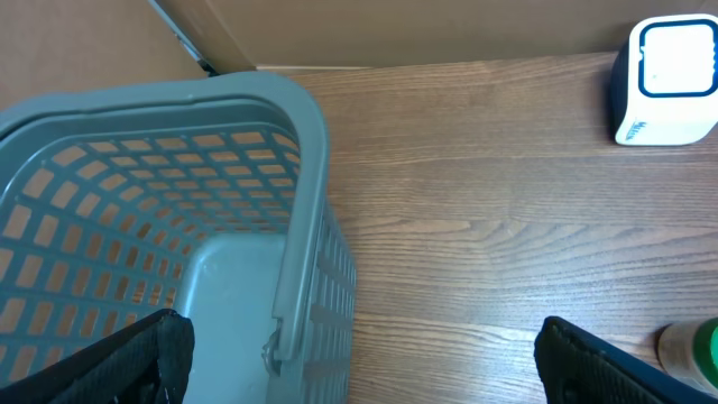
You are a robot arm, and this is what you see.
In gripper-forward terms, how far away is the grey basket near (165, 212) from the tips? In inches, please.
Around 12in.

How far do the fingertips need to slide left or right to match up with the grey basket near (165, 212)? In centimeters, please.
Left: 23cm.

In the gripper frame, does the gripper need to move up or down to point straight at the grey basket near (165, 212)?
Down.

